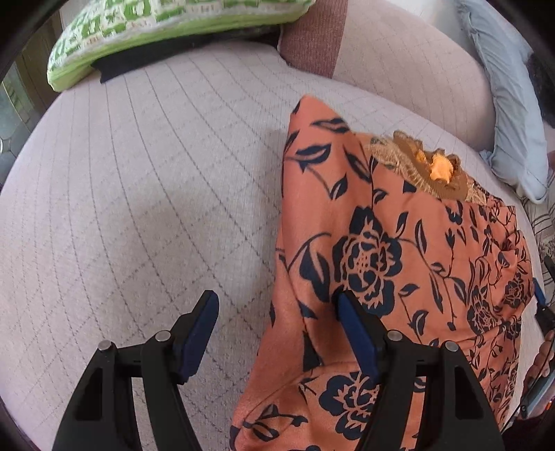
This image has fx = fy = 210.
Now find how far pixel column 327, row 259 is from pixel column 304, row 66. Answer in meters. 0.363 m
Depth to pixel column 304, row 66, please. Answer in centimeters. 28.8 cm
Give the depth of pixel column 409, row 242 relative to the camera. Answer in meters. 0.159 m
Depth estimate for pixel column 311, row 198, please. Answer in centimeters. 12.6 cm
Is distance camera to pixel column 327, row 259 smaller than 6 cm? nope
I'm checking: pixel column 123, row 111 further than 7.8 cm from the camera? yep
